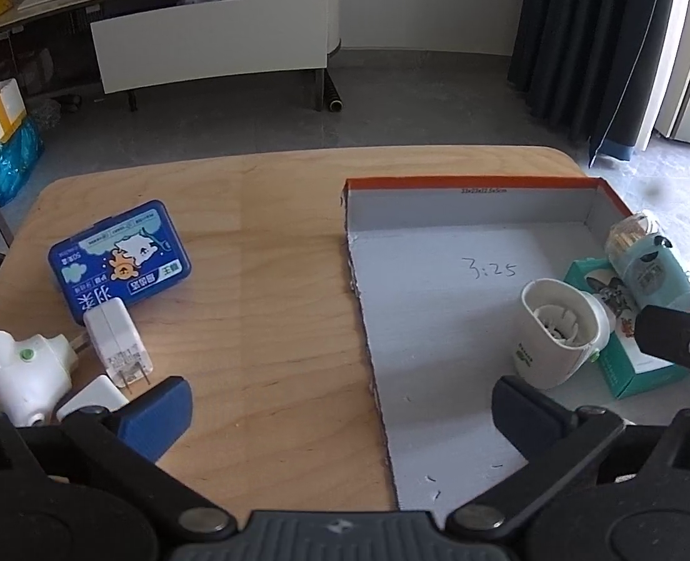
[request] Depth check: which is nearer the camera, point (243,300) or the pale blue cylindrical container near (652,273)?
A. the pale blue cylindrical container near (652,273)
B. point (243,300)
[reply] A
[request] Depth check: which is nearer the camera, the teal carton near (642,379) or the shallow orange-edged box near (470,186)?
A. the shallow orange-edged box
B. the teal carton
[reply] B
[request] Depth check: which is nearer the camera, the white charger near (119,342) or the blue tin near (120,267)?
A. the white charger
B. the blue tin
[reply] A
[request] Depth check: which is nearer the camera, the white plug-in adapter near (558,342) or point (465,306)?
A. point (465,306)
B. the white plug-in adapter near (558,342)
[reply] B
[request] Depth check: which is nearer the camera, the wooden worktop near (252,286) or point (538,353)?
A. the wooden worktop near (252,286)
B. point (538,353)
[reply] B
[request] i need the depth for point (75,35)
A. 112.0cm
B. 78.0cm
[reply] A
